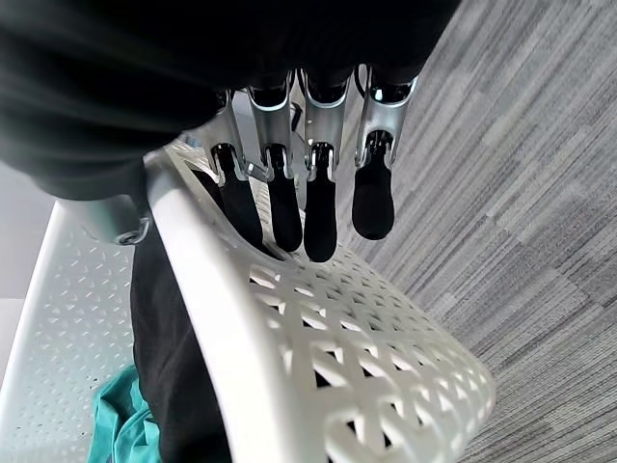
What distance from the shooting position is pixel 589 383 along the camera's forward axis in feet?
1.767

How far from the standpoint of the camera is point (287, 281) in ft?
0.280

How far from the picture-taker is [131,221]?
0.291 feet

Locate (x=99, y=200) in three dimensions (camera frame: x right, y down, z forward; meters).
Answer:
(-0.050, -0.012, 0.078)

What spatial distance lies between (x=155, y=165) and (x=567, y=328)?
2.503ft

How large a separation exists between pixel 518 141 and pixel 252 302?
0.845 metres

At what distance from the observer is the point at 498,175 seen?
2.349 feet

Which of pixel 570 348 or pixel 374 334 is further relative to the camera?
pixel 570 348

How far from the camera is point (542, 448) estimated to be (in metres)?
0.588

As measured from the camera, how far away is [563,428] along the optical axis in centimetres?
56.3

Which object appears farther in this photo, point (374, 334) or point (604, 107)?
point (604, 107)

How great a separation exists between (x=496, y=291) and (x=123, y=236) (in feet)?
2.627

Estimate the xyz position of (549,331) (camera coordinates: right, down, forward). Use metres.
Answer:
(0.506, 0.168, 0.601)

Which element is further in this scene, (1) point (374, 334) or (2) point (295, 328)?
(1) point (374, 334)

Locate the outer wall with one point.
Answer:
(367, 328)

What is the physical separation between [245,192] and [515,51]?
90.8 cm

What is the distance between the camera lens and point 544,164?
25.08 inches

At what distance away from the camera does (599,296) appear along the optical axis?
54.1cm
